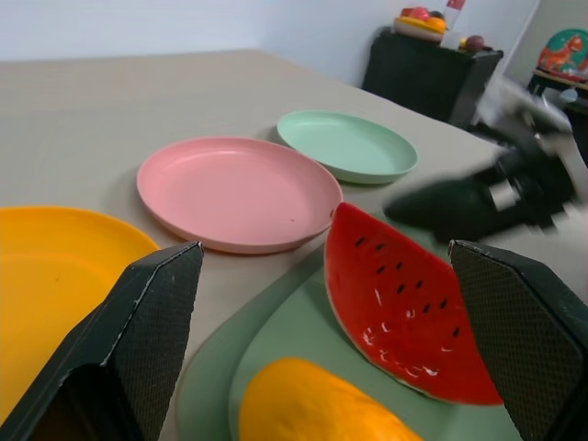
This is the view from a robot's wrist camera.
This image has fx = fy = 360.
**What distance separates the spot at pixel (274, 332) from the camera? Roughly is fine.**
About 23 cm

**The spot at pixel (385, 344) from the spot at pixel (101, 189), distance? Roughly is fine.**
About 27 cm

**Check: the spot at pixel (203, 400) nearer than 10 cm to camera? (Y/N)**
N

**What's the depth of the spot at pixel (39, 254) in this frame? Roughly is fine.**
About 25 cm

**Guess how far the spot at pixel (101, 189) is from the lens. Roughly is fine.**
About 33 cm

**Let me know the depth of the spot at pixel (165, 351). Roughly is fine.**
About 7 cm

